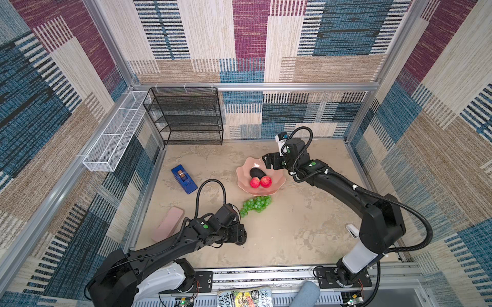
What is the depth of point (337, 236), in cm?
85.8
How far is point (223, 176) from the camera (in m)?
1.064
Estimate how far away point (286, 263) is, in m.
0.797
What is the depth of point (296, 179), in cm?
64.8
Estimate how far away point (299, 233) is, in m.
0.868
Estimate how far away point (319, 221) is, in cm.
90.1
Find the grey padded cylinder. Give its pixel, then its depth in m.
(308, 294), 0.696 m
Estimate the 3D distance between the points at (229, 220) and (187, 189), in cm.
39.8
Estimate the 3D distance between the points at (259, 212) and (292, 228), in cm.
16.5
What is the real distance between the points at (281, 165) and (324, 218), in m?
0.363
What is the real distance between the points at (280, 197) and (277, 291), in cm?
39.7
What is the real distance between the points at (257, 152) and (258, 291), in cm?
71.6
